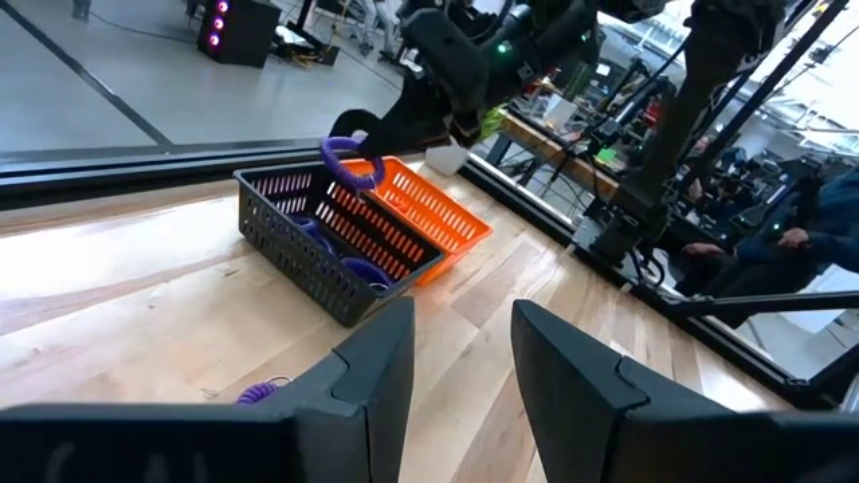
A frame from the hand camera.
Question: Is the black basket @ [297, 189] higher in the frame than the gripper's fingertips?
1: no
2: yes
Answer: 2

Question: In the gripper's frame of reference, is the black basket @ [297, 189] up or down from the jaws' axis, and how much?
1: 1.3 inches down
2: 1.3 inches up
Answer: 1

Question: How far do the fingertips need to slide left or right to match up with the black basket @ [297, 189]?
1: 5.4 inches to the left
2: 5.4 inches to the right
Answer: 1

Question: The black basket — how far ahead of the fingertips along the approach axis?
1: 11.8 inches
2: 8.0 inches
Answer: 1

